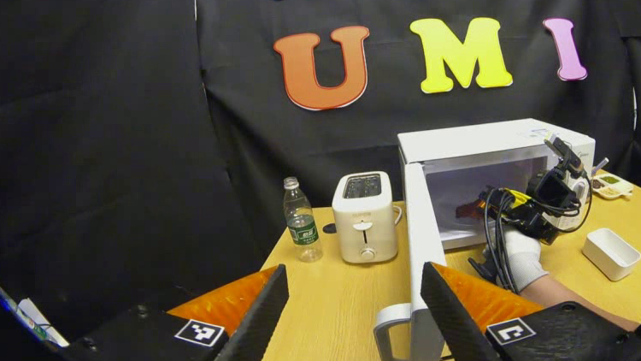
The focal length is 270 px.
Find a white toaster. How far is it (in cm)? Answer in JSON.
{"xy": [365, 220], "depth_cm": 49.6}
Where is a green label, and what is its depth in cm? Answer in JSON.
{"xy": [304, 235], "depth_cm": 52.6}
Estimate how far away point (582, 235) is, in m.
0.442
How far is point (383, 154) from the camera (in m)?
0.869
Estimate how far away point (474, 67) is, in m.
0.838
